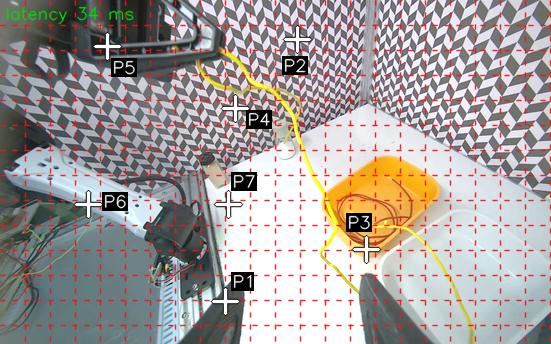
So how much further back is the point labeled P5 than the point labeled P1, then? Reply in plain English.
The point labeled P5 is farther from the camera than the point labeled P1 by 7.0cm.
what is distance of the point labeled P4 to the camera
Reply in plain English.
Along the camera's viewing axis, the point labeled P4 is 64.0cm out.
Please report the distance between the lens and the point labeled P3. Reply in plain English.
The range from the camera to the point labeled P3 is 38.5cm.
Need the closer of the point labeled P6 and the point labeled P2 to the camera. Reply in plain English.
For the point labeled P6 versus the point labeled P2, closer to the camera is the point labeled P6.
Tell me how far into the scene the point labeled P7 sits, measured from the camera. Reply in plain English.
The point labeled P7 lies at roughly 61.4cm from the camera.
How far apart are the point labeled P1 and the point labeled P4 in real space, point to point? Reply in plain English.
The estimated distance from the point labeled P4 to the point labeled P1 is 64.5cm.
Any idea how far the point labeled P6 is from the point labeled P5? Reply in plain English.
The straight-line distance between the point labeled P6 and the point labeled P5 is 32.1cm.
